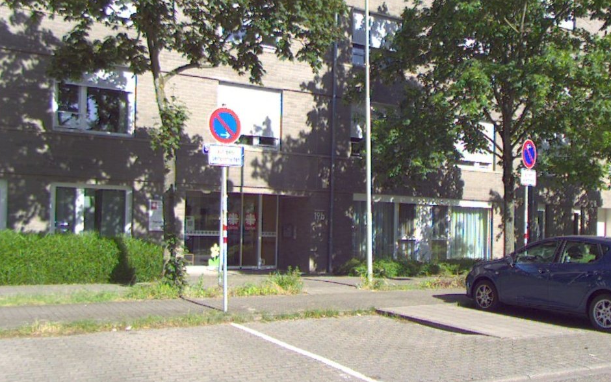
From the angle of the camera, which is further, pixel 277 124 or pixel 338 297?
pixel 277 124

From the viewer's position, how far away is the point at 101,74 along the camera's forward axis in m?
17.0

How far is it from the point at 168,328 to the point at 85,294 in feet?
9.59

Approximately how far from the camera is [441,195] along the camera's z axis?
74.0 feet

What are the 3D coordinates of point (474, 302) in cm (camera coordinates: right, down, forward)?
(318, 202, 1185)

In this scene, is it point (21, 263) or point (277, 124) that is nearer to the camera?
point (21, 263)

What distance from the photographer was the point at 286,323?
373 inches

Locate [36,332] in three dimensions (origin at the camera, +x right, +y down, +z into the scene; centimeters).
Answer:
(-340, 172, 810)

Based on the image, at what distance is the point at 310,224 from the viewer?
782 inches

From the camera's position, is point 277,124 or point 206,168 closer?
point 206,168

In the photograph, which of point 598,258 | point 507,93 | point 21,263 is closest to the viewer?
point 598,258

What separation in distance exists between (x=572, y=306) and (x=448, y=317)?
2.17m

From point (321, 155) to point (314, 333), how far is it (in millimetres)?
11722

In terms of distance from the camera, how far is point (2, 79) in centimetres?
1575

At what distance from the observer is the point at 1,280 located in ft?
41.1

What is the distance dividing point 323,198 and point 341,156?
1.45 m

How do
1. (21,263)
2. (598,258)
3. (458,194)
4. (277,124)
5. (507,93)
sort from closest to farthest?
1. (598,258)
2. (21,263)
3. (507,93)
4. (277,124)
5. (458,194)

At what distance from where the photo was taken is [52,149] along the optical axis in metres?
16.2

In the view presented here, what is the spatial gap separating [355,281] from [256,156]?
6198mm

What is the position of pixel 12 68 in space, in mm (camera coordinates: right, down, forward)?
(-7092, -2835, 15843)

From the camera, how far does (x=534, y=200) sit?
82.4 ft

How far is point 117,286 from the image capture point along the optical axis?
11.5 metres

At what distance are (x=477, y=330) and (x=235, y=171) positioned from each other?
11033 mm
